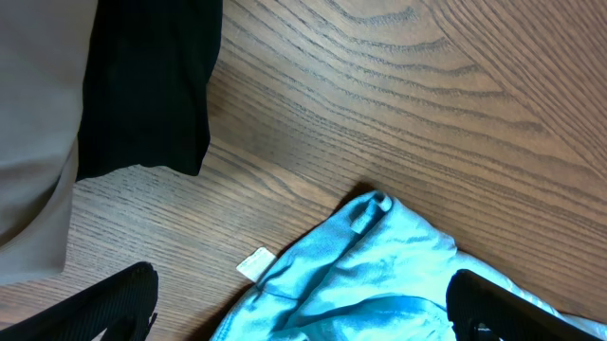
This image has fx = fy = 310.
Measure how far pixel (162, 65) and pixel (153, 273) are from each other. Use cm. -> 7.0
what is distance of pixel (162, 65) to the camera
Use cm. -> 10.7
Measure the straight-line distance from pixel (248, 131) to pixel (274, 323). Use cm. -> 14.7
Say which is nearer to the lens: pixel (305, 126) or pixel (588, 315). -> pixel (305, 126)
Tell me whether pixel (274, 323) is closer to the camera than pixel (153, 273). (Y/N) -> N
